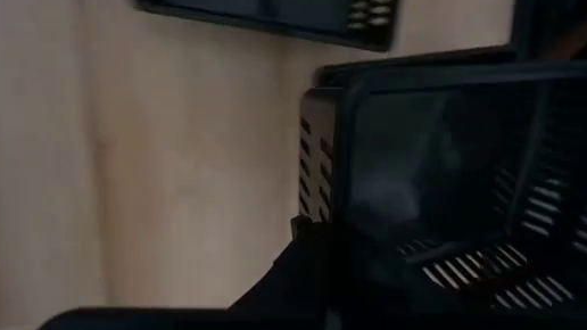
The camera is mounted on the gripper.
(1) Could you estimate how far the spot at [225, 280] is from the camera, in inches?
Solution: Approximately 11.2 inches.
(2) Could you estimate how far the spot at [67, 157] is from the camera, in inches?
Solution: Approximately 9.5 inches.
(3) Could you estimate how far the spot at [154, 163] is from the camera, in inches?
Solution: Approximately 10.1 inches.
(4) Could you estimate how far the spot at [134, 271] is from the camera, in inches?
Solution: Approximately 10.4 inches.
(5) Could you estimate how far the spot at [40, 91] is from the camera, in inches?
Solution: Approximately 9.1 inches.
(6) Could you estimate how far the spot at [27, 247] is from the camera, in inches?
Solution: Approximately 9.6 inches.
